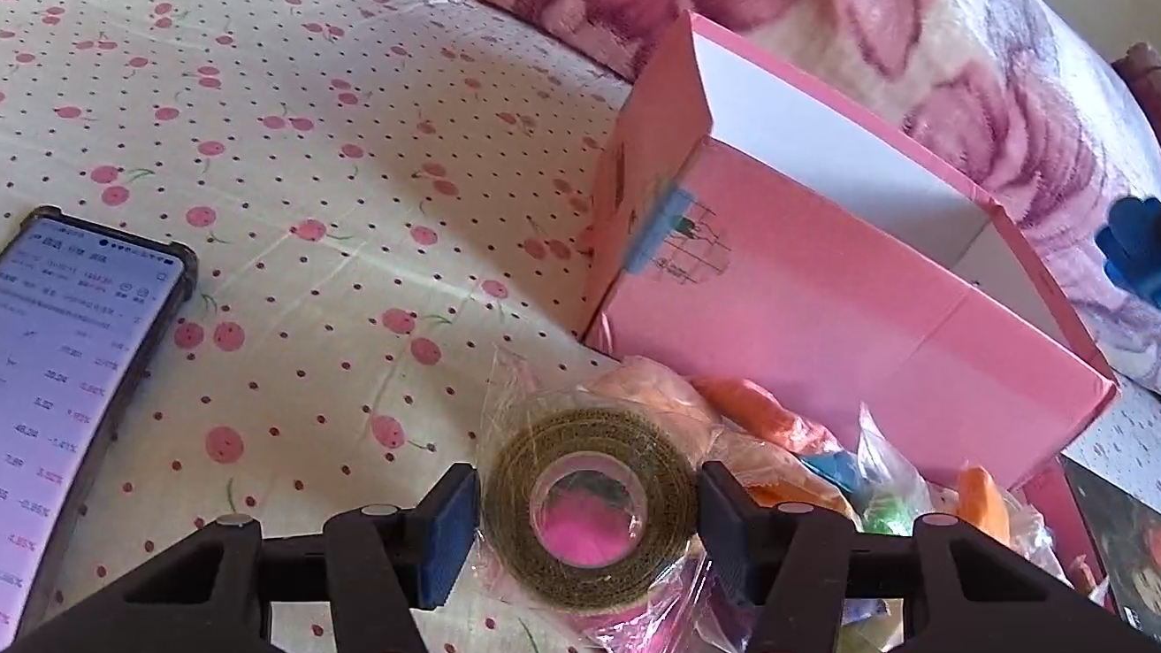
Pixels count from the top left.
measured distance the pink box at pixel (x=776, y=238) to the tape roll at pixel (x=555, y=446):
13.2 centimeters
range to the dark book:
31.2 centimeters
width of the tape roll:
4.4 centimeters
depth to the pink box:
23.5 centimeters
